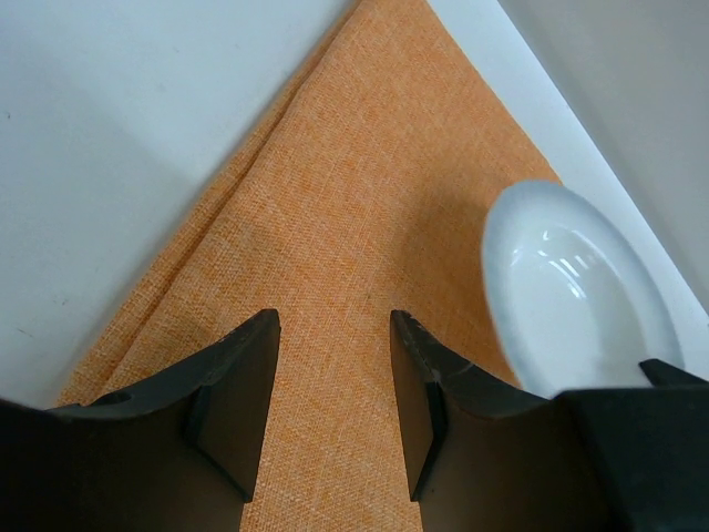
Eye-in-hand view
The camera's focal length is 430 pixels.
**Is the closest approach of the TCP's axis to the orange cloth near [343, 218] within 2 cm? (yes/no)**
no

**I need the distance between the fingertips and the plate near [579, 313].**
23.1 cm

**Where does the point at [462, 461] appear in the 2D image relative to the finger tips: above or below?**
below

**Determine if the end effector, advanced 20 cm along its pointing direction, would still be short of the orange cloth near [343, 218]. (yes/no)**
no

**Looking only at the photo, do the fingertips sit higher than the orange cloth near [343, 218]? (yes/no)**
no

